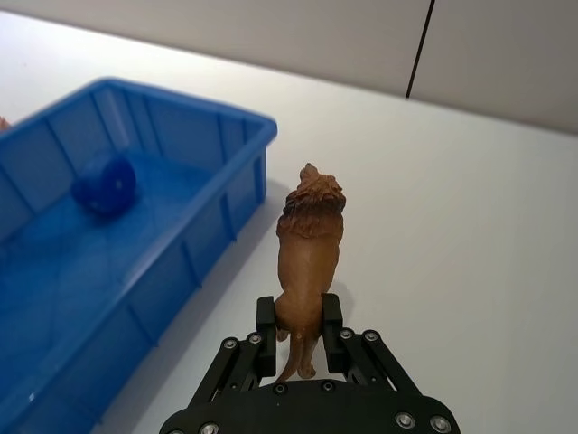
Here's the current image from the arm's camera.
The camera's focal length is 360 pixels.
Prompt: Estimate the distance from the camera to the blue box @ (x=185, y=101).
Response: 29.1 centimeters.

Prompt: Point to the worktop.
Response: (x=470, y=227)

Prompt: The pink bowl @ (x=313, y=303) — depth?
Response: Not visible.

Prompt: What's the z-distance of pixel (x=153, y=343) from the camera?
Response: 21.6 centimeters.

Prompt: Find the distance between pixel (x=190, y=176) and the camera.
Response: 32.9 centimeters.

